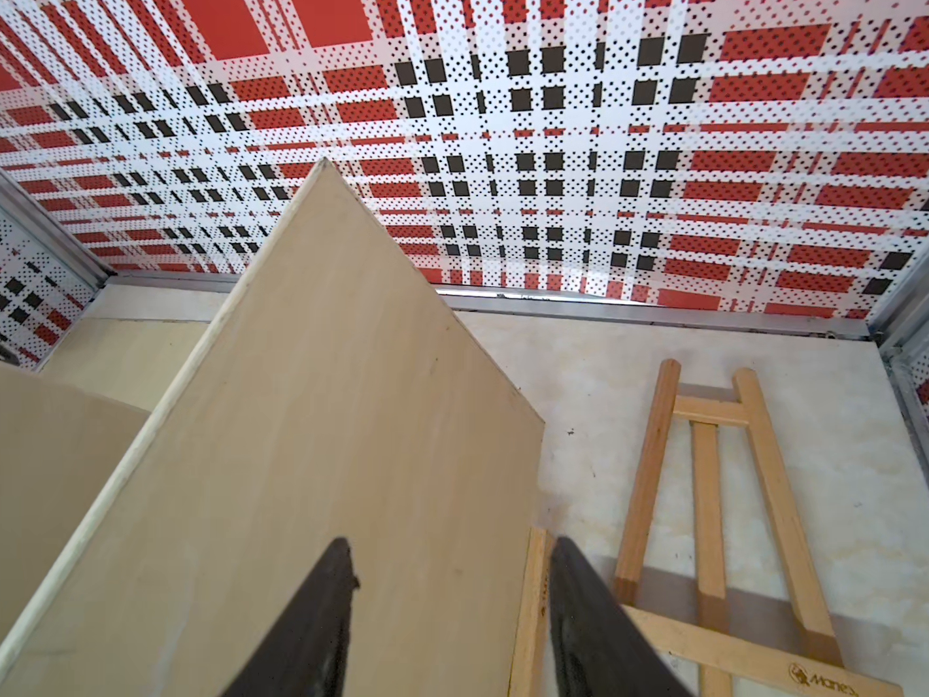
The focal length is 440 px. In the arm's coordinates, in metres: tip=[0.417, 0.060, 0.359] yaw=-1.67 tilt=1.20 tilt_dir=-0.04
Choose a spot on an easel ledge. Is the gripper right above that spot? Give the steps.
Easel ledge: pixel (529, 609)
Spot straight below the gripper: (515, 688)
Offset right in the picture ≈ 0.017 m
Offset up in the picture ≈ 0.044 m
Picture right, in the arm's axes = (cos(yaw), sin(yaw)) = (cos(-1.67), sin(-1.67)) = (-0.099, -0.995)
Picture up, in the arm's axes = (-sin(yaw), cos(yaw)) = (0.995, -0.099)
Move = offset right * picture right + offset up * picture up = 0.017 * (-0.099, -0.995) + 0.044 * (0.995, -0.099) = (0.042, -0.021) m
Target = tip + move = (0.417, 0.060) + (0.042, -0.021) = (0.459, 0.039) m
Distance to move = sqrt(0.042^2 + (-0.021)^2) = 0.047 m
Lined up (within 0.02 m)? 0.047 >= 0.02, so no
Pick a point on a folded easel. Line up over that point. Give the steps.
Folded easel: pixel (716, 475)
Spot straight below the gripper: (515, 688)
Offset right in the picture ≈ 0.196 m
Offset up in the picture ≈ 0.143 m
Picture right, in the arm's axes = (cos(yaw), sin(yaw)) = (cos(-1.67), sin(-1.67)) = (-0.099, -0.995)
Picture up, in the arm's axes = (-sin(yaw), cos(yaw)) = (0.995, -0.099)
Move = offset right * picture right + offset up * picture up = 0.196 * (-0.099, -0.995) + 0.143 * (0.995, -0.099) = (0.123, -0.209) m
Target = tip + move = (0.417, 0.060) + (0.123, -0.209) = (0.540, -0.149) m
Distance to move = sqrt(0.123^2 + (-0.209)^2) = 0.243 m
Lined up before moving (within 0.02 m)? 0.243 >= 0.02, so no
